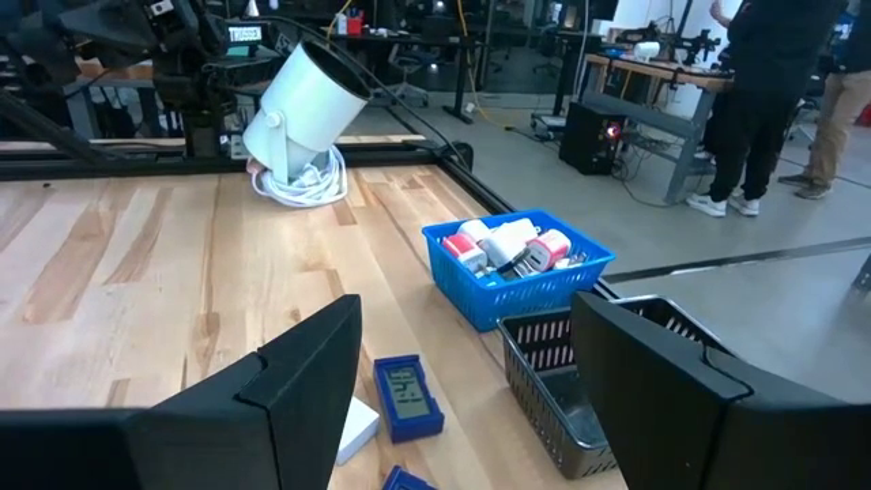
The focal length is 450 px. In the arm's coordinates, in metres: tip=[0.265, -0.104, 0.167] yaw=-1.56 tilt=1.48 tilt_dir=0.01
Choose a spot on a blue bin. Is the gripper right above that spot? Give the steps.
Blue bin: pixel (536, 293)
Spot straight below the gripper: below the image
Error right in the image ~ 0.087 m
Error up in the image ~ 0.236 m
Image right, in the arm's axes = (cos(yaw), sin(yaw)) = (cos(-1.56), sin(-1.56)) = (0.011, -1.000)
Image up, in the arm's axes = (-sin(yaw), cos(yaw)) = (1.000, 0.011)
Move = error right * image right + error up * image up = 0.087 * (0.011, -1.000) + 0.236 * (1.000, 0.011) = (0.237, -0.084) m
Target = tip + move = (0.265, -0.104) + (0.237, -0.084) = (0.502, -0.188) m
Distance to move = sqrt(0.237**2 + (-0.084)**2) = 0.251 m
Lined up (within 0.02 m)? 0.251 >= 0.02, so no
